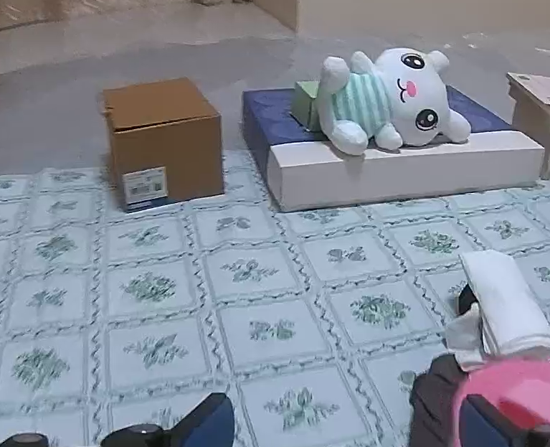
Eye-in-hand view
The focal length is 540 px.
Next, the distance between the spot at (43, 182) and the spot at (155, 90). Measure in cm. Round it.
=> Roughly 19 centimeters in a straight line.
what depth is the spot at (43, 182) at
Measure in cm. Round it.
=> Approximately 67 centimeters.
Estimate the camera's range to the spot at (47, 125). Measure in cm. Round it.
=> Its depth is about 85 centimeters.
